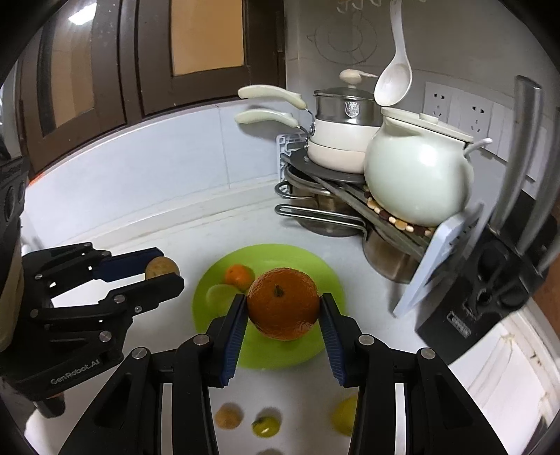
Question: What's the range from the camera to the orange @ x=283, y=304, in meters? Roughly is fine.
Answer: 0.10

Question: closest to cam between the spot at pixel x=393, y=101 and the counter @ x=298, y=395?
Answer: counter @ x=298, y=395

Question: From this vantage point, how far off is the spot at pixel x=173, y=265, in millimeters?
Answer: 138

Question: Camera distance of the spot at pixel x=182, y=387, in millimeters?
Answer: 49

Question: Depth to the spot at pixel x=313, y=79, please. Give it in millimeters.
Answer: 390

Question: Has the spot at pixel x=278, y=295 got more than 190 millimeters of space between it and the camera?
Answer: no

